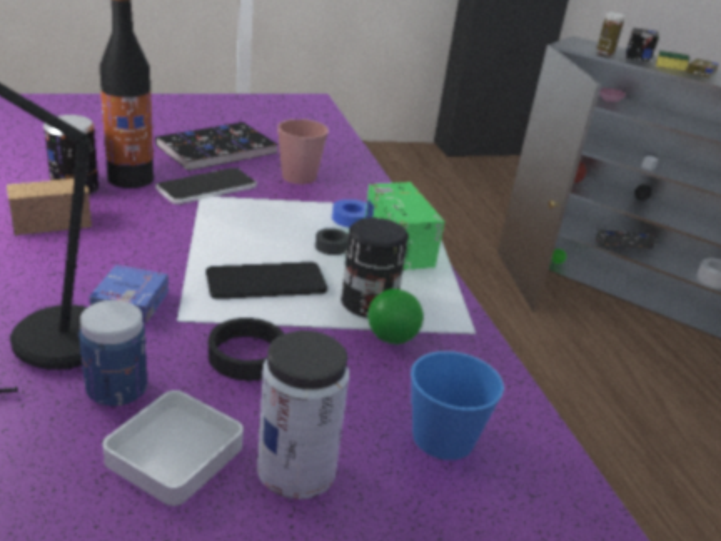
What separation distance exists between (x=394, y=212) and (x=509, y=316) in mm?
1640

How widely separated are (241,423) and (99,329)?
174 millimetres

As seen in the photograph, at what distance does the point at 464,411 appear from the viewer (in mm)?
737

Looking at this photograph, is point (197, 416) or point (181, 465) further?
point (197, 416)

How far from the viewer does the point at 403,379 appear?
0.891 meters

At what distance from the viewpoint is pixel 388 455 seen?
2.569 ft

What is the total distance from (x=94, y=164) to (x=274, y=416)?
0.678 meters

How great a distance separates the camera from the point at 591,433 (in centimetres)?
217.7

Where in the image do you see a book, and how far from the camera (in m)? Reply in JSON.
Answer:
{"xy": [216, 146], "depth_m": 1.376}

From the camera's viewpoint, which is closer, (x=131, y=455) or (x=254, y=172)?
(x=131, y=455)

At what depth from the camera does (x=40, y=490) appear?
68.6 centimetres

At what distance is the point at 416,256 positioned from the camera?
1.095 meters

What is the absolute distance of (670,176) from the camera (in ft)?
8.480

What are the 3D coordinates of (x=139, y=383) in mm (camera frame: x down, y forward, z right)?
(117, 792, -231)

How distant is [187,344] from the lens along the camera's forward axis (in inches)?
35.42

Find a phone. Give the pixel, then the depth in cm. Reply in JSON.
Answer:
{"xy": [264, 281], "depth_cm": 102.0}

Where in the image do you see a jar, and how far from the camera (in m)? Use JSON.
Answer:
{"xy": [302, 413], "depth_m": 0.656}

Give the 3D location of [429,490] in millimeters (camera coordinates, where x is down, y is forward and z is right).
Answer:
(212, 749, 67)

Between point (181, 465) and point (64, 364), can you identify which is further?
point (64, 364)

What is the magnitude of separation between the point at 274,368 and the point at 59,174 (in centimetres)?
67.8
